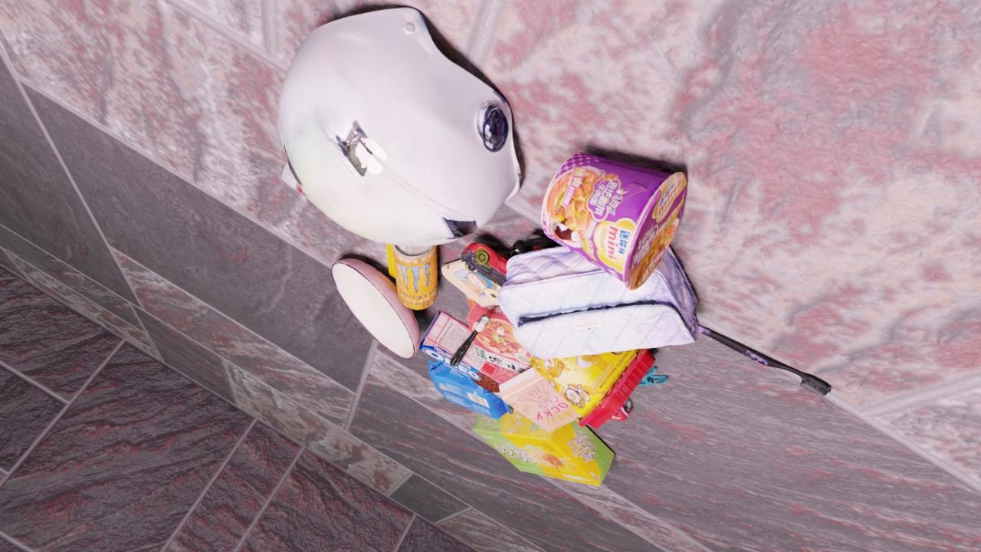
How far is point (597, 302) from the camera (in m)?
0.71
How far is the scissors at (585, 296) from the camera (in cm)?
84.1
